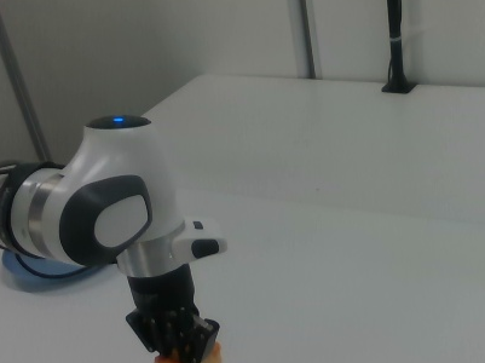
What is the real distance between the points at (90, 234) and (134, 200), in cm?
6.2
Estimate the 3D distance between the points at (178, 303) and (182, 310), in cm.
1.7
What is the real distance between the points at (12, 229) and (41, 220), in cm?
4.8
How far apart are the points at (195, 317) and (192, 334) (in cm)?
4.5
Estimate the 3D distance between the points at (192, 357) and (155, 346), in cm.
6.2
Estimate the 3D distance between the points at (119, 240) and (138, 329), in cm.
22.7
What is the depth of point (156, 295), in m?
0.867
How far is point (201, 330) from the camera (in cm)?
89.6
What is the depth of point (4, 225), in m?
0.761
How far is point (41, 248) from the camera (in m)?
0.749
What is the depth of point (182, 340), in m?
0.930
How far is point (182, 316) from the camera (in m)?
0.899
